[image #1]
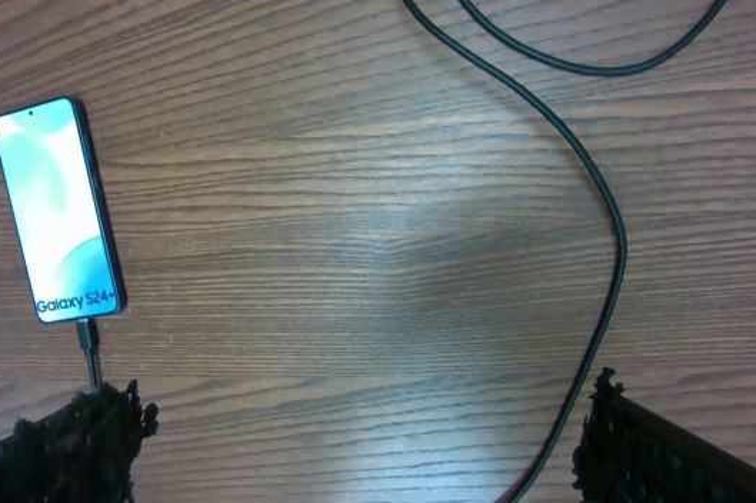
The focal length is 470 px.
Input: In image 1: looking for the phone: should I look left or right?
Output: Left
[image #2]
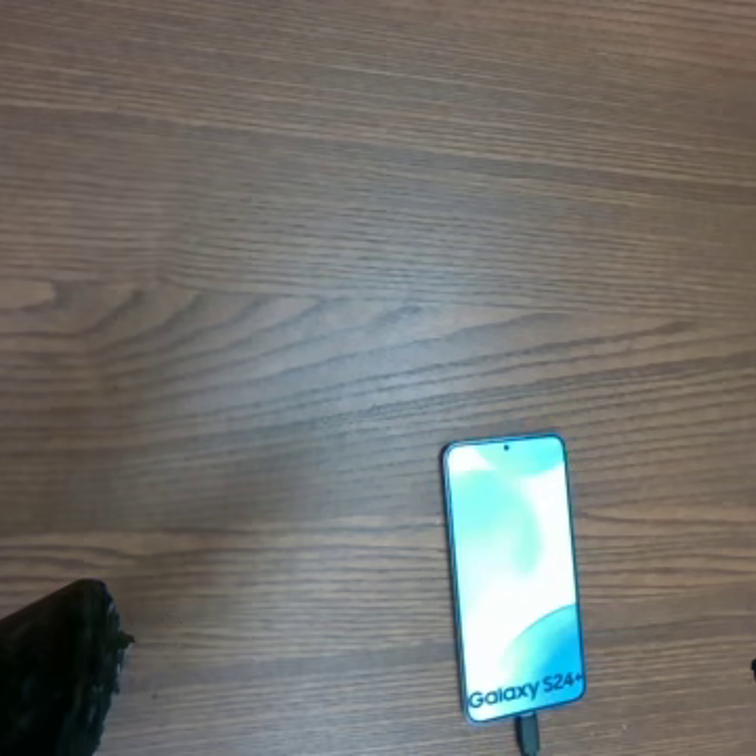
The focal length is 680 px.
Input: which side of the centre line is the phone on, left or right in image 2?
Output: Right
